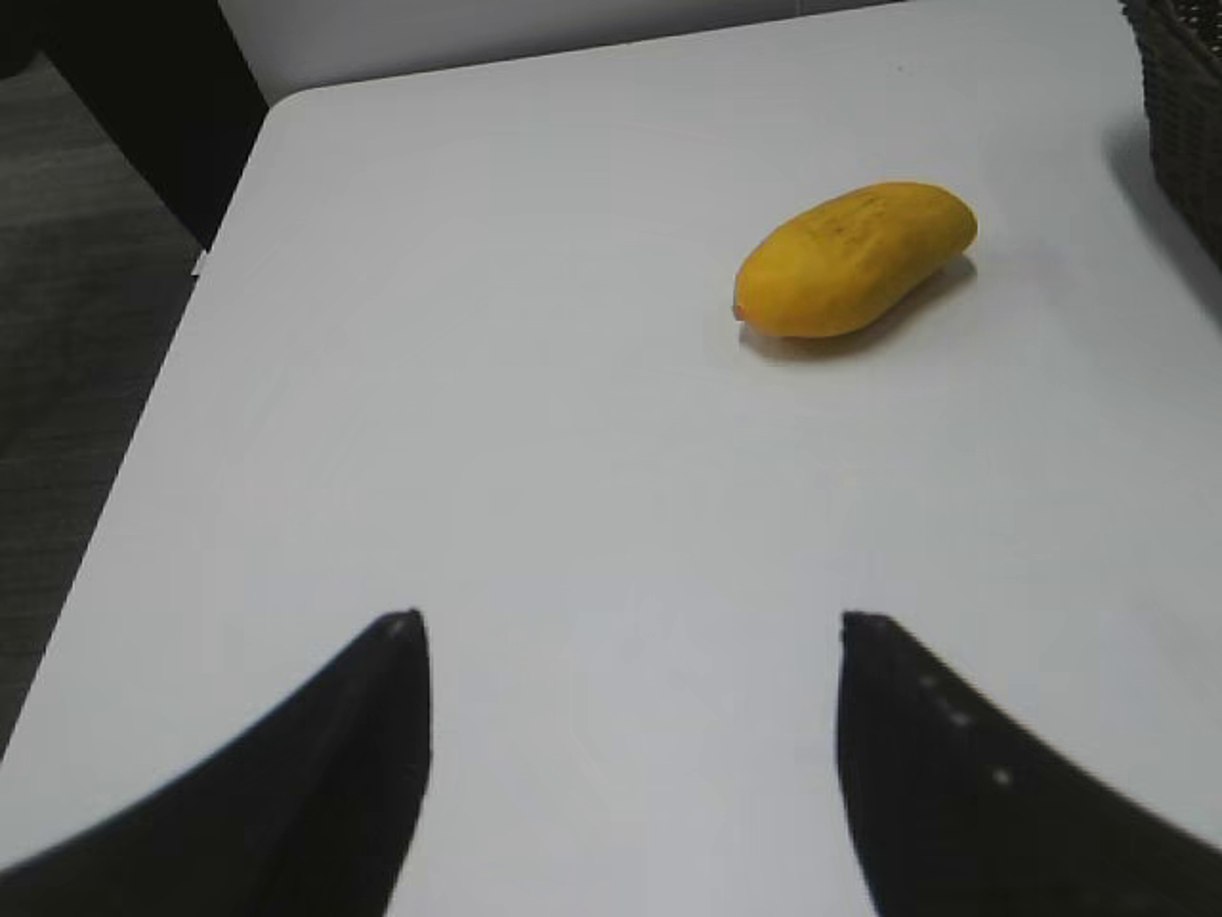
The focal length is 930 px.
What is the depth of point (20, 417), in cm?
150.0
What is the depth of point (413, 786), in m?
0.111
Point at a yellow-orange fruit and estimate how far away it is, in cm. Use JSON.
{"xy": [856, 260], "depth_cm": 41.4}
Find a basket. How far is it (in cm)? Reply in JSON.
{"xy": [1179, 58], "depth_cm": 39.6}
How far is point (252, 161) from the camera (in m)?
0.601
